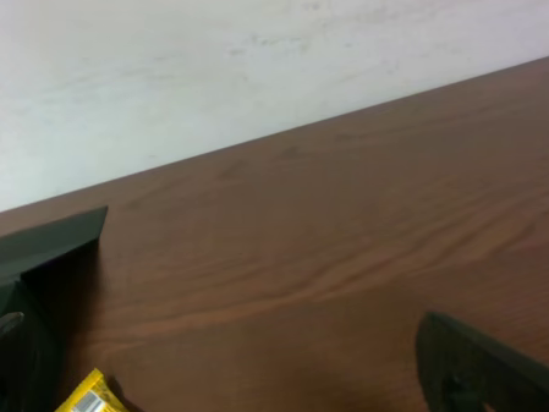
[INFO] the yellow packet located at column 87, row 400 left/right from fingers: 9.3cm to the left.
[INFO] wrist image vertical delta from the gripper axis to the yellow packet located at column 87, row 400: 17.3cm down.
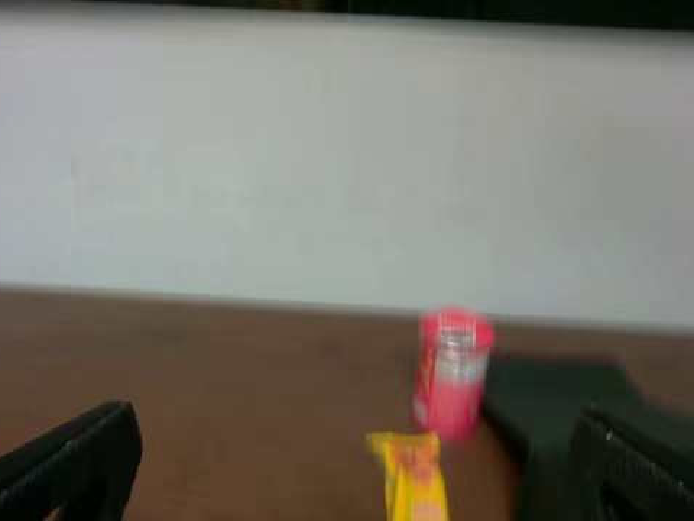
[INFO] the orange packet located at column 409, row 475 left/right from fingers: 4.5cm to the right.
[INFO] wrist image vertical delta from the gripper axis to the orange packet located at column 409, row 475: 23.9cm down.
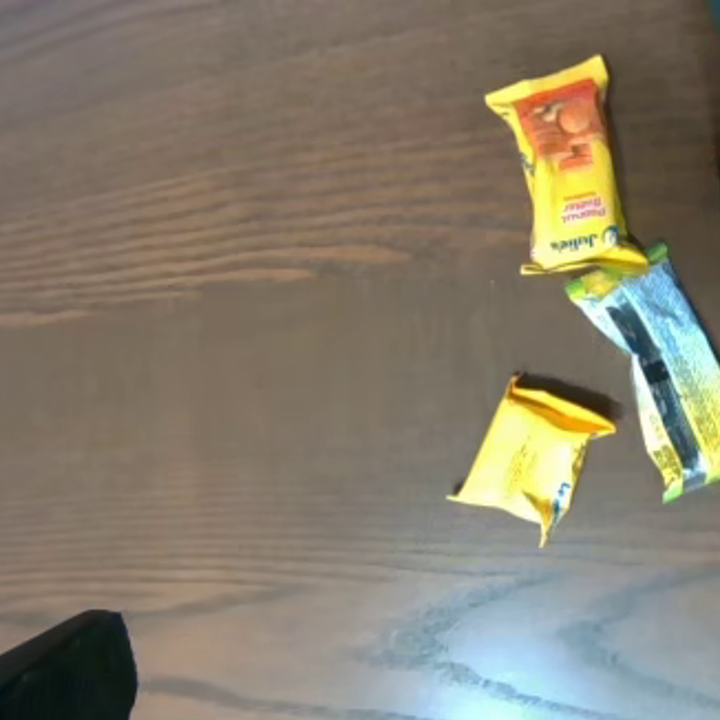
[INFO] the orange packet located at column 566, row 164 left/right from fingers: 5.6cm to the right.
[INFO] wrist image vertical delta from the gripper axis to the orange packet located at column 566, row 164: 1.8cm up.
